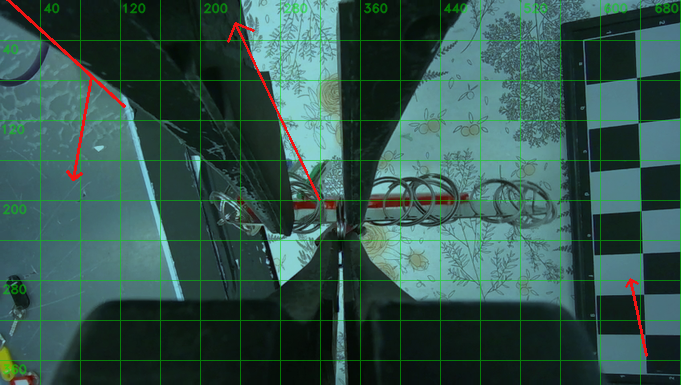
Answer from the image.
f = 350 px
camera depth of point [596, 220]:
28.9 centimetres
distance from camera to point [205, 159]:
8.7 centimetres
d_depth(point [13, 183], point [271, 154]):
33.7 centimetres
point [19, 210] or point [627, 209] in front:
point [627, 209]
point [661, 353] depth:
29.0 centimetres
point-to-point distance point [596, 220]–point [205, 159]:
32.1 centimetres
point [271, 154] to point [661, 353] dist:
37.2 centimetres
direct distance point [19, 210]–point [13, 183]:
3.5 centimetres
